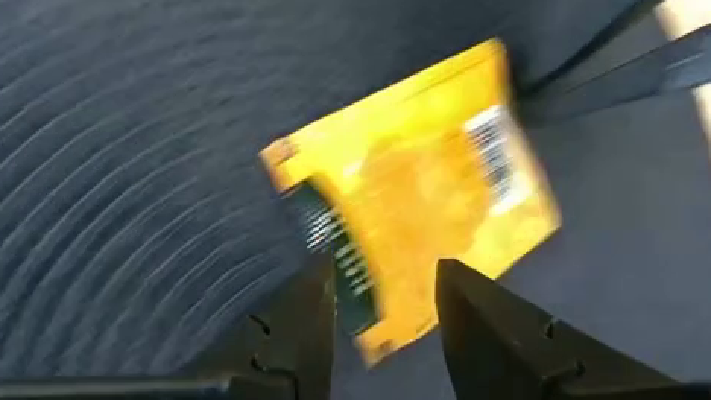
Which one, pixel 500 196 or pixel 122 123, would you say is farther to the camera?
pixel 500 196

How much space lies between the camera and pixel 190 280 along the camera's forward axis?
0.370 feet

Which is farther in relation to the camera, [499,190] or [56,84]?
[499,190]

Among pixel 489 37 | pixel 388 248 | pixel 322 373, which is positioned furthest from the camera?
pixel 489 37

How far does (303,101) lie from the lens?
12.5cm

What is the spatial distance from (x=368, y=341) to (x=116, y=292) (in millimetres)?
63

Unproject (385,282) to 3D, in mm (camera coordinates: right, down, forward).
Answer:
(8, 22, 131)

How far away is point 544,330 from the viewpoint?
0.073m

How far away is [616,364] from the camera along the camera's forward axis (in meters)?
0.064

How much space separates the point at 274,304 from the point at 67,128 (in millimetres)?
61

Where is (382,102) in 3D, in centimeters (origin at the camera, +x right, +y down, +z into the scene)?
(0.7, -2.6, 13.1)

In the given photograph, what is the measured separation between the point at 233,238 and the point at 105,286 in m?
0.029

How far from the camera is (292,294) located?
0.279ft

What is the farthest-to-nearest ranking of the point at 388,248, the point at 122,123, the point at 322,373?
the point at 388,248, the point at 122,123, the point at 322,373

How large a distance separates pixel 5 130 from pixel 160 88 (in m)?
0.031

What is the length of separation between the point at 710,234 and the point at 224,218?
202 mm

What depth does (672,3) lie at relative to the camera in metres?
0.197

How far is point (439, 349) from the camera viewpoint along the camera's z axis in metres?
0.145

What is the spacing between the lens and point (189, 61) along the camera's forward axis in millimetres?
112

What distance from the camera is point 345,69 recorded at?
0.427ft

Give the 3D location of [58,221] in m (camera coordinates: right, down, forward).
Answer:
(-0.062, 0.004, 0.101)

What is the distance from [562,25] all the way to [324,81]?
0.302 feet

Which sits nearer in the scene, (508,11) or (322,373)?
(322,373)
